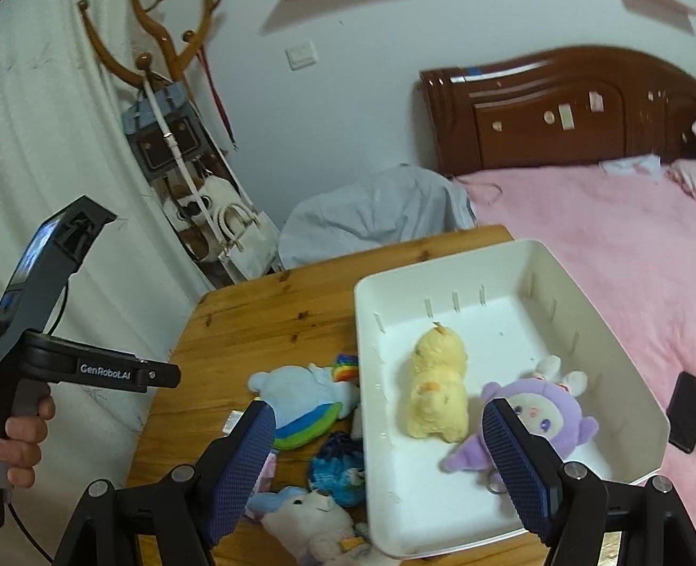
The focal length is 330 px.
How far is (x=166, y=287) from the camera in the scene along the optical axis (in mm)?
663

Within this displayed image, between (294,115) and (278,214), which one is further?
(278,214)

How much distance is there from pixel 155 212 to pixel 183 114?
10.07 inches

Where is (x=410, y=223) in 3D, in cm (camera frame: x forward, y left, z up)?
(79.1, -15.2, 14.6)

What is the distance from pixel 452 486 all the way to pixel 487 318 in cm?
22.5

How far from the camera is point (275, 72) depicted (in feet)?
3.130

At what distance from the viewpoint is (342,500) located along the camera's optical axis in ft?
0.824

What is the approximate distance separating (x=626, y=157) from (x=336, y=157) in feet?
3.701

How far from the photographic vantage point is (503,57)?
84.7 centimetres

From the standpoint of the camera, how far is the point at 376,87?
97.6cm

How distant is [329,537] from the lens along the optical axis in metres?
0.196

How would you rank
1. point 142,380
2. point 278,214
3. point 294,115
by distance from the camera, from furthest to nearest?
1. point 278,214
2. point 294,115
3. point 142,380

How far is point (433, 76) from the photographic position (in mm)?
860

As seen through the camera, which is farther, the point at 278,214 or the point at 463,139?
the point at 278,214

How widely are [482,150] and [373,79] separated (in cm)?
43.7

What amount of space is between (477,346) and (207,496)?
0.365 m

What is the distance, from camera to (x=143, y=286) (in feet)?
2.020

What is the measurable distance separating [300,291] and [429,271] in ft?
0.885

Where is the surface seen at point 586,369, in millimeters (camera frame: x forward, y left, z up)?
(277, -255, -88)

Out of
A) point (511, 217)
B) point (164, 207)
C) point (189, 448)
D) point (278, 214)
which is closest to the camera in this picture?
point (189, 448)

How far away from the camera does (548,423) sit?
0.684 ft

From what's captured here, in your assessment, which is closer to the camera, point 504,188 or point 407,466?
point 407,466

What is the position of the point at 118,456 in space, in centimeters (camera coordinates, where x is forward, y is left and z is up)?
(43.7, 43.9, -30.2)
